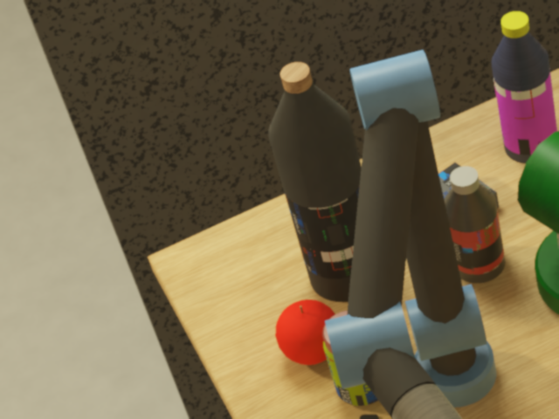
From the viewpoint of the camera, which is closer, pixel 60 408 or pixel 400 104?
pixel 400 104

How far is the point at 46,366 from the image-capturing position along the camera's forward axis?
10.334 feet

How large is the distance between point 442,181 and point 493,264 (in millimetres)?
145

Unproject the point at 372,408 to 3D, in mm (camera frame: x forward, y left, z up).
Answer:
(1813, -99, -211)

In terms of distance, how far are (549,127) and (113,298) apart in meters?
1.423

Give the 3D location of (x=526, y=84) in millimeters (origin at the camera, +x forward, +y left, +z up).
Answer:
(1926, -279, 142)

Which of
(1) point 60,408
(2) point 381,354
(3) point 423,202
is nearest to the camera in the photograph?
(2) point 381,354

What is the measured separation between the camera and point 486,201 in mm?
1836

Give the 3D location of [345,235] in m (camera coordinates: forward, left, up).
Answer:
(1.850, -0.072, -0.028)

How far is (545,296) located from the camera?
1.848 metres

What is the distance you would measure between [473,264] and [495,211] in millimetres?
71

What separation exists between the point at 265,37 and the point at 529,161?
0.498 m

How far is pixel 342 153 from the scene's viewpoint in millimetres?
1777

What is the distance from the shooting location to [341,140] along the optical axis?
5.798 ft

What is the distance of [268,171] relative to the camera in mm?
2295

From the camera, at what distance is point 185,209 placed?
89.65 inches

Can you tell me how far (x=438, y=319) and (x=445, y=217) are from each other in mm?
118

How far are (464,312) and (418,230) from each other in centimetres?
12.0

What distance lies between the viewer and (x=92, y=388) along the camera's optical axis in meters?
3.089

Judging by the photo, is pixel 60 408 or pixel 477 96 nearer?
pixel 477 96

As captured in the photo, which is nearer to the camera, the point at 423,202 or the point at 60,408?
the point at 423,202

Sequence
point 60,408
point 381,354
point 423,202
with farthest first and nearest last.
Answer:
point 60,408
point 423,202
point 381,354

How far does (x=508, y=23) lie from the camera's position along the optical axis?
1.900m
